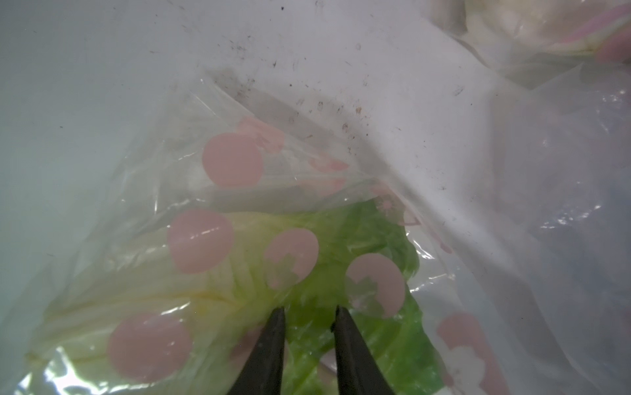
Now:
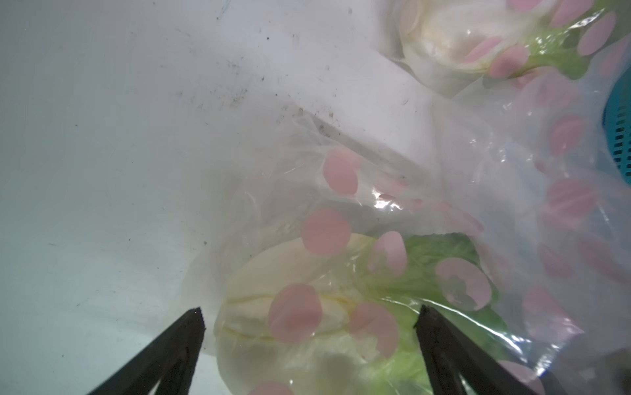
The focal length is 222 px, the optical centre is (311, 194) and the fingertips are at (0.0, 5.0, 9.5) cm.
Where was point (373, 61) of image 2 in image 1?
[423, 35]
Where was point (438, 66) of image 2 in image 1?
[518, 45]
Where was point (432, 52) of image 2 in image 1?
[516, 26]
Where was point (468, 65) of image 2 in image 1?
[566, 45]
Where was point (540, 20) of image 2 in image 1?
out of view
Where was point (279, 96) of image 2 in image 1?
[294, 86]
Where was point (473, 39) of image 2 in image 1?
[586, 9]
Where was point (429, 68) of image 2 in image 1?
[504, 47]
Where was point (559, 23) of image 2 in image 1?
out of view
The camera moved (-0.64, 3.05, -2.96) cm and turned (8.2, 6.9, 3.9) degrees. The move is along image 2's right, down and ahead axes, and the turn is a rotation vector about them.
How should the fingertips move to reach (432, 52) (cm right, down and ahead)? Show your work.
In image 1: (516, 26)
Lens distortion: small, but non-square pixels can throw off triangulation
Depth by eye ≈ 17.5 cm
Right of the camera ≈ 9.6 cm
Down from the camera ≈ -10.5 cm
Offset = (right, down, depth) - fingertips = (9.6, -10.5, 17.5) - (0.0, 5.0, 9.5) = (9.6, -15.5, 8.0) cm
Between the fingers? no
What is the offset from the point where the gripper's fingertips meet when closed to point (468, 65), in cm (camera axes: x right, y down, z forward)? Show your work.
In image 1: (566, 45)
Lens distortion: small, but non-square pixels can throw off triangulation
Depth by eye ≈ 17.8 cm
Right of the camera ≈ 12.7 cm
Down from the camera ≈ -9.7 cm
Offset = (right, down, depth) - fingertips = (12.7, -9.7, 17.8) - (0.0, 5.0, 9.5) = (12.7, -14.7, 8.3) cm
Between the fingers? no
